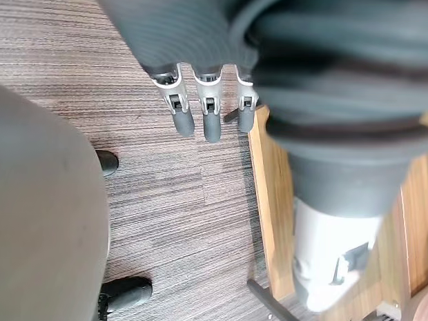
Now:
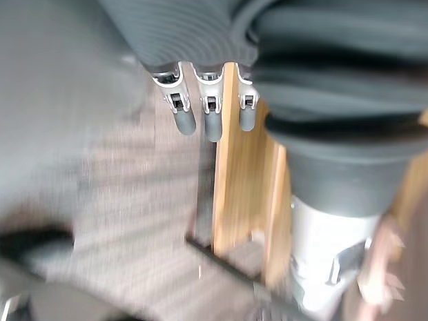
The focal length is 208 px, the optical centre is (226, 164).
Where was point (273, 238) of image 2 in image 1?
hidden
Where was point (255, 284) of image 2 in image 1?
out of view
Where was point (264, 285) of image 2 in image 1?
out of view
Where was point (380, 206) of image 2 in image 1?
on the gripper
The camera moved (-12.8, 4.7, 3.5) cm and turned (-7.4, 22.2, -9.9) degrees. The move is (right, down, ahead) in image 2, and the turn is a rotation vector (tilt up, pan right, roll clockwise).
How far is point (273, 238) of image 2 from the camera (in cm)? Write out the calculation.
In image 1: hidden, so can't triangulate
Depth ≈ 46.7 cm
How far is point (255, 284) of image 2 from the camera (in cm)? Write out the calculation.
In image 1: out of view, so can't triangulate
Depth ≈ 47.4 cm
